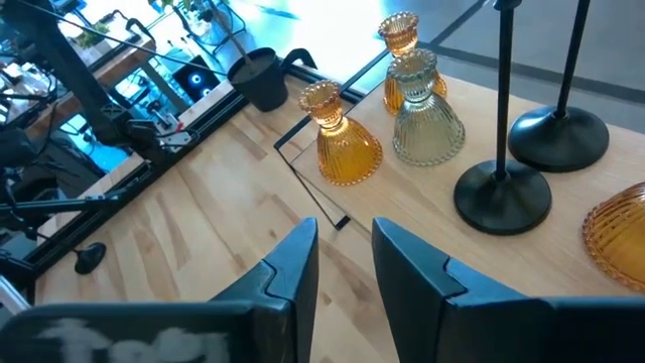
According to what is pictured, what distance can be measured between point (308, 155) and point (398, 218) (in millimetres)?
137

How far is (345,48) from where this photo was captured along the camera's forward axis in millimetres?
2455

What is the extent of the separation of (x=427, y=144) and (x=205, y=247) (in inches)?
16.59

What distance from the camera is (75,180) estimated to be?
5.368ft

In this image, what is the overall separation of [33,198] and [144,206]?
4.807 ft

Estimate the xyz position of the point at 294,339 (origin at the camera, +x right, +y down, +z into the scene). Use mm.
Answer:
(-5, 30, 60)

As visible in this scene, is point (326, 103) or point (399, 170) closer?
point (326, 103)

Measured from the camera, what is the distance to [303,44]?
2758 mm

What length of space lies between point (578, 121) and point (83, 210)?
83.5 cm

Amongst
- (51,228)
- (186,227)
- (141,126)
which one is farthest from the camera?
(51,228)

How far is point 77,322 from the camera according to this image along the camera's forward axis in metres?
0.03

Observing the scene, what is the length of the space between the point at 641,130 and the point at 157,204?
170.5cm

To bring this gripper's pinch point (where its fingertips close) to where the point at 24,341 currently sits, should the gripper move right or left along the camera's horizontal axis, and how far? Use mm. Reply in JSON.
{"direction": "left", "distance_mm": 41}

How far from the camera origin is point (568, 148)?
249mm

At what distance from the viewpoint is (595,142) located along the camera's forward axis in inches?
9.76

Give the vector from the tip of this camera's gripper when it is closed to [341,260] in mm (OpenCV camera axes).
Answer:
(17, 93, 336)

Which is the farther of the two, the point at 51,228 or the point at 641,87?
the point at 641,87

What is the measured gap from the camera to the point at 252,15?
368.1 centimetres

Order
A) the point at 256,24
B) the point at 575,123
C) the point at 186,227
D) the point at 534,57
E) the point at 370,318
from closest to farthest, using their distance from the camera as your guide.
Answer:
the point at 575,123
the point at 370,318
the point at 186,227
the point at 534,57
the point at 256,24

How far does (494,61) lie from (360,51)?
92.6cm

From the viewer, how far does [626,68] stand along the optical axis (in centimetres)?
144.9

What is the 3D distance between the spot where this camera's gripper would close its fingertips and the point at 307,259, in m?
0.04

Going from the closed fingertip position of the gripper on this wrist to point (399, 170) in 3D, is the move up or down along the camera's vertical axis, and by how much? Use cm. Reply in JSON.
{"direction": "up", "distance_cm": 2.6}

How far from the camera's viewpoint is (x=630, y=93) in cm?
136.9

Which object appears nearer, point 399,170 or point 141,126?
point 399,170

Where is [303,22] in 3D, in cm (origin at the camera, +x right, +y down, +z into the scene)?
(-15.8, -144.5, 302.1)

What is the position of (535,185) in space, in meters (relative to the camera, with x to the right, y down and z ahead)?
(0.162, 0.005, 0.244)
